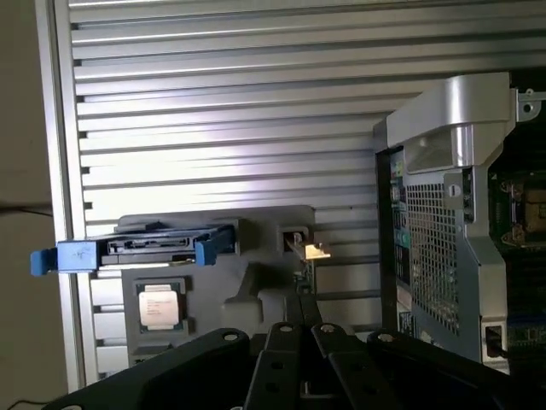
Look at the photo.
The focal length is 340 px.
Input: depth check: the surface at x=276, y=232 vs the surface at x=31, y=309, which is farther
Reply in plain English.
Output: the surface at x=31, y=309
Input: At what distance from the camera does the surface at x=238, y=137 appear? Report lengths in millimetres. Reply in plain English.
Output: Its depth is about 376 millimetres.
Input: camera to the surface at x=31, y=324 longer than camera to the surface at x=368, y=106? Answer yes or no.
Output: yes
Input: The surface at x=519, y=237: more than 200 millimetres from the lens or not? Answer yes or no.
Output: yes
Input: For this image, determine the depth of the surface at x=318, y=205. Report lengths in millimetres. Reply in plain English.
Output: That's 379 millimetres.
